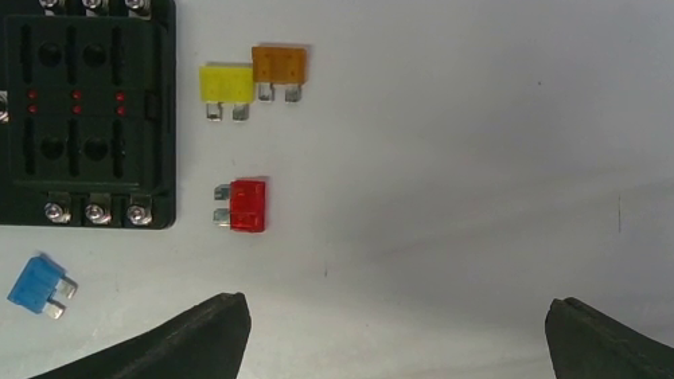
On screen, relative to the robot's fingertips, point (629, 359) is lower.
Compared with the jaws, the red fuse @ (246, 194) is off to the left.
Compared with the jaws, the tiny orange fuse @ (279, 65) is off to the left.
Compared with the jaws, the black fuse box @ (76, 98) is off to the left.
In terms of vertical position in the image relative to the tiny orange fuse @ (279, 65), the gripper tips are further down.
